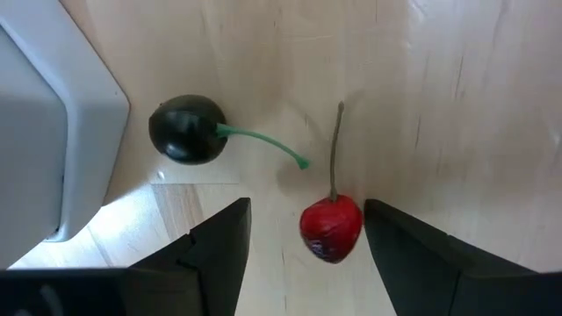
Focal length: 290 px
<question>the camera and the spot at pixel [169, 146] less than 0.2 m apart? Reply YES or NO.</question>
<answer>YES</answer>
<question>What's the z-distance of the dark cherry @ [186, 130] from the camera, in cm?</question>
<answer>Its depth is about 9.6 cm.</answer>
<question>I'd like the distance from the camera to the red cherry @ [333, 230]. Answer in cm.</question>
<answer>Approximately 10.4 cm.</answer>
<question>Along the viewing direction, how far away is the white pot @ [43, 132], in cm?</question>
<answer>Depth: 8.8 cm.</answer>
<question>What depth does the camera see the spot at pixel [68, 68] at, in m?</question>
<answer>Close to 0.096 m.</answer>
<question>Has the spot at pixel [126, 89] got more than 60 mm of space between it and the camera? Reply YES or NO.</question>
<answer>YES</answer>
